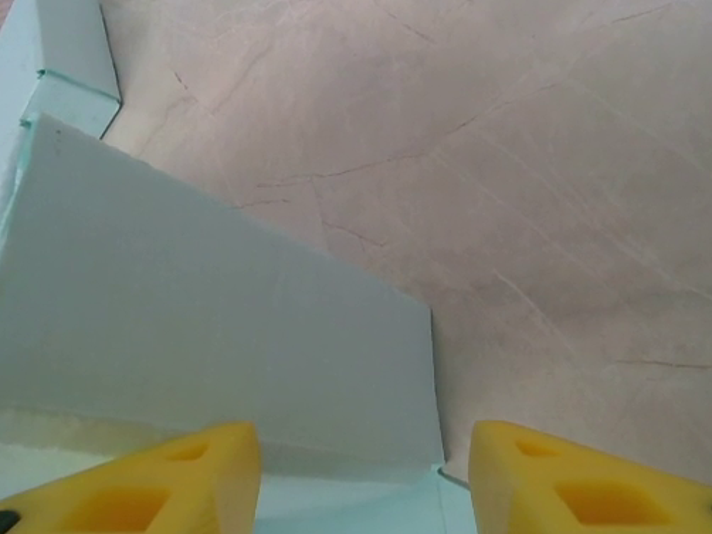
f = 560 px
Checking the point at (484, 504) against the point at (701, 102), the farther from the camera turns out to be the point at (701, 102).
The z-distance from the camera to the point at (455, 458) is 13.6 cm.
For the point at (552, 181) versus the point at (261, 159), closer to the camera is the point at (552, 181).
